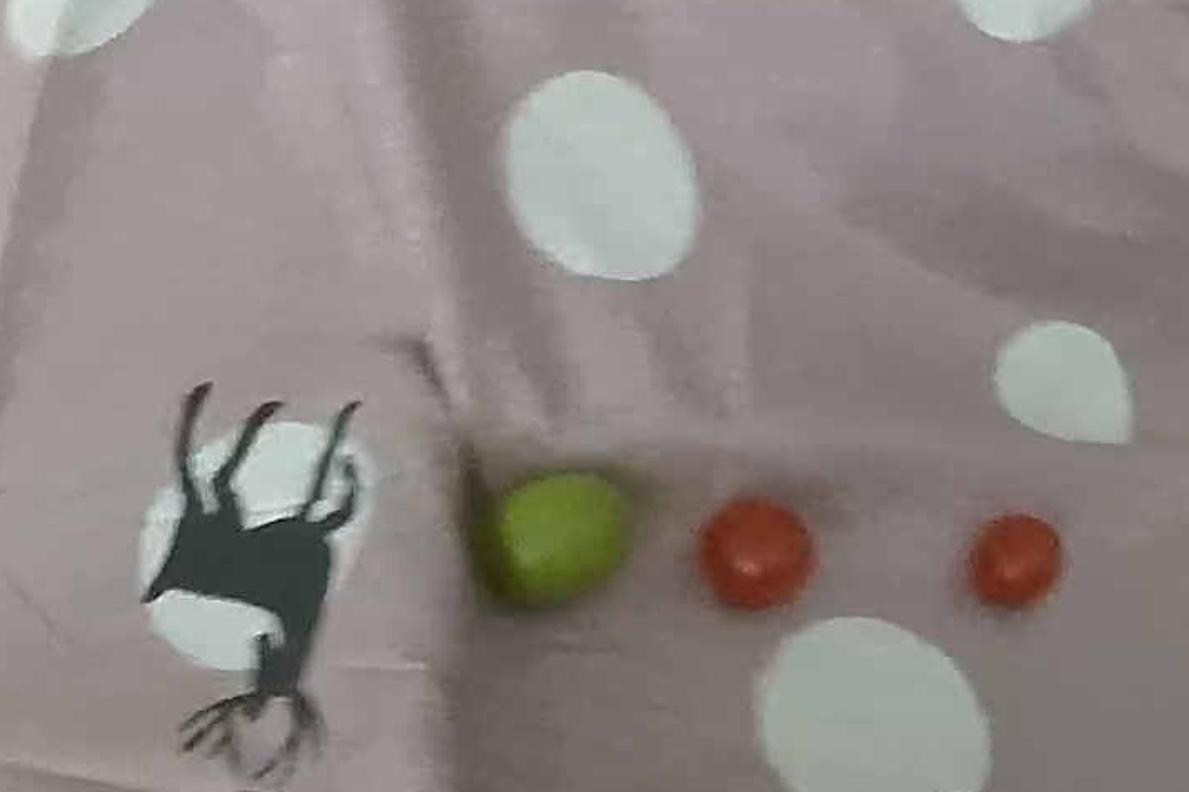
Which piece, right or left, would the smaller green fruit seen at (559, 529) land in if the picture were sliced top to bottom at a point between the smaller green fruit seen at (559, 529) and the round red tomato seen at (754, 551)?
left
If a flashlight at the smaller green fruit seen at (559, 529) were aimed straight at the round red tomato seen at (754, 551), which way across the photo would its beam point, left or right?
right
